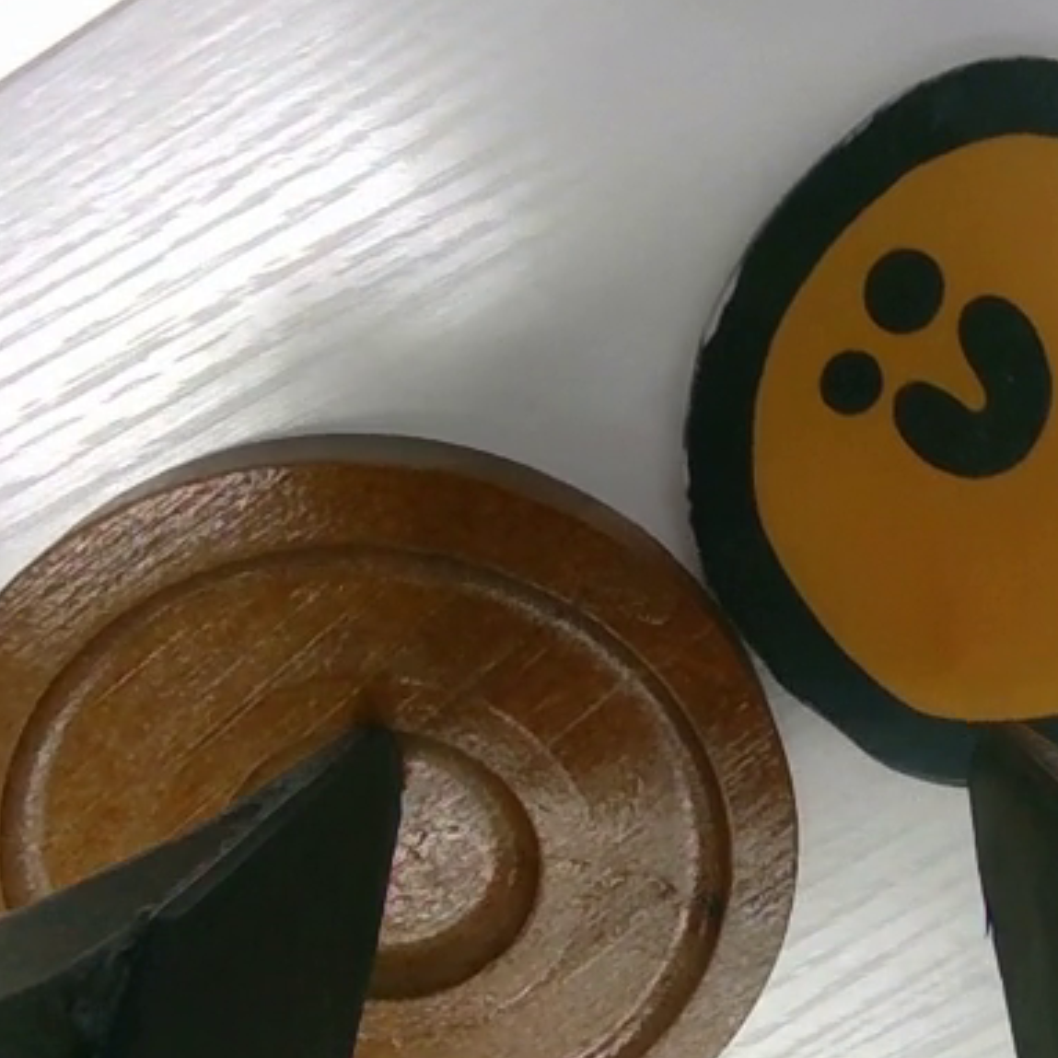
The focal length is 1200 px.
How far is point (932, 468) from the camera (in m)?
0.147
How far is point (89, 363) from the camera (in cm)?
13.2
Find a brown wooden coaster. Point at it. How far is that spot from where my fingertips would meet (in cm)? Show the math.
Where the fingertips would meet: pixel (682, 750), depth ≈ 14.9 cm
Brown wooden coaster: pixel (341, 581), depth ≈ 13.6 cm
Ahead = object depth - fingertip depth = 13.6 - 14.9 = -1.3 cm
Right of the fingertips ≈ -3.9 cm
Down from the fingertips ≈ -2.1 cm
Straight-line distance = √(ahead² + right² + down²) = √((-1.3)² + (-3.9)² + (-2.1)²) = 4.6 cm
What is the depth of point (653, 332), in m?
0.138
